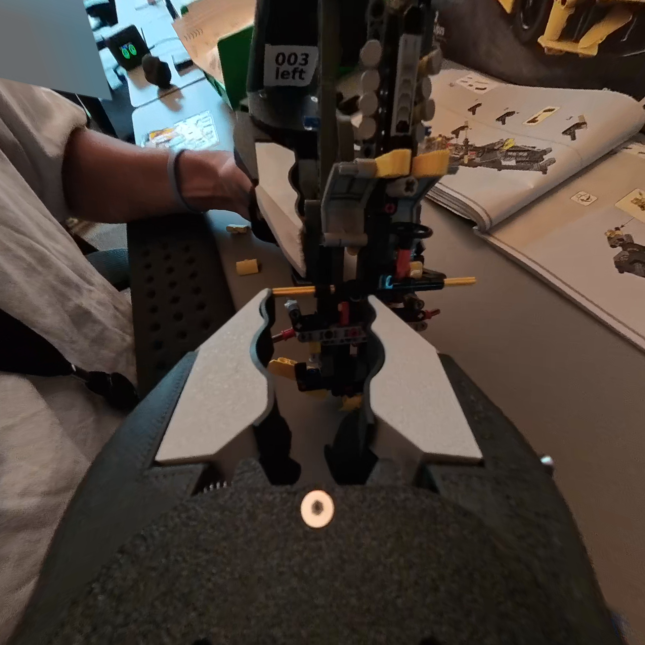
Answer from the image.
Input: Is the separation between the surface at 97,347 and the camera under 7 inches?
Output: No.
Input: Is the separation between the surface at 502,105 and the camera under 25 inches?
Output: Yes.
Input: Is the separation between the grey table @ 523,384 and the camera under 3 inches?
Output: No.
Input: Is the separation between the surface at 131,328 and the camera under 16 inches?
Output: Yes.
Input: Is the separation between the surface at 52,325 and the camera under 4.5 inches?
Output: No.
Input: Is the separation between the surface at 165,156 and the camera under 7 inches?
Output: No.
